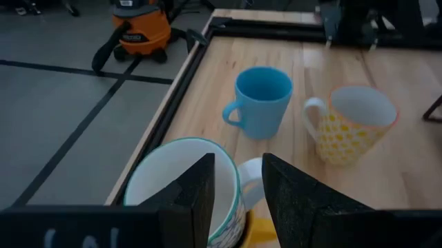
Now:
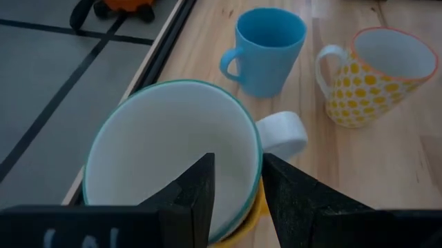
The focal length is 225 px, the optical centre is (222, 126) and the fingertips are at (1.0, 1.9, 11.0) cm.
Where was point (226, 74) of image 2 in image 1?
[228, 121]
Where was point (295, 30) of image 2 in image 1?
[284, 86]
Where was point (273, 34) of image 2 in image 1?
[266, 90]
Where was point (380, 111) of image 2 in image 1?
[358, 152]
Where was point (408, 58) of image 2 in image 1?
[377, 108]
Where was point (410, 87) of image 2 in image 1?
[377, 133]
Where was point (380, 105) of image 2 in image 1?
[356, 147]
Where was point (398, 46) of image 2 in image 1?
[369, 99]
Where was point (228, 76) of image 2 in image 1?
[229, 123]
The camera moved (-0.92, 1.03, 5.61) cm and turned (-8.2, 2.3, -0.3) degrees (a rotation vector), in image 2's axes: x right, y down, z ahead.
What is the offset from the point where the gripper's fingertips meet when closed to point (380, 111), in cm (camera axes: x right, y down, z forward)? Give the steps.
In image 1: (358, 152)
Lens distortion: small
Corrected for the turn = (358, 152) rotated by (8.2, -2.3, 0.3) degrees = (345, 120)
Shift in x = 345 - 380 = -35 px
Pixels from centre = 345 - 222 = 123 px
Depth = (focal length × move right - pixels from centre × move ahead) / shift = (225 × (-0.92) - 123 × 5.61) / (-35) = (-207 - 690.03) / (-35) = -897.03 / (-35) = 25.6 cm
Right of the camera ≈ 18.3 cm
Down from the camera ≈ -1.7 cm
From the fingertips = (right, down, depth) - fingertips = (18.3, -1.7, 25.6) - (1.0, 1.9, 11.0) = (17.3, -3.6, 14.6) cm
Would the fingertips close on that exact spot? no
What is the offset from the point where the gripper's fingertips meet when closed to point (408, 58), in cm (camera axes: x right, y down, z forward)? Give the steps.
In image 1: (377, 108)
Lens distortion: small
Corrected for the turn = (377, 108) rotated by (8.2, -2.3, 0.3) degrees = (367, 77)
Shift in x = 367 - 408 = -41 px
Pixels from centre = 367 - 222 = 145 px
Depth = (focal length × move right - pixels from centre × move ahead) / shift = (225 × (-0.92) - 145 × 5.61) / (-41) = (-207 - 813.45) / (-41) = -1020.45 / (-41) = 24.9 cm
Right of the camera ≈ 20.9 cm
Down from the camera ≈ -7.7 cm
From the fingertips = (right, down, depth) - fingertips = (20.9, -7.7, 24.9) - (1.0, 1.9, 11.0) = (19.9, -9.6, 13.9) cm
Would the fingertips close on that exact spot? no
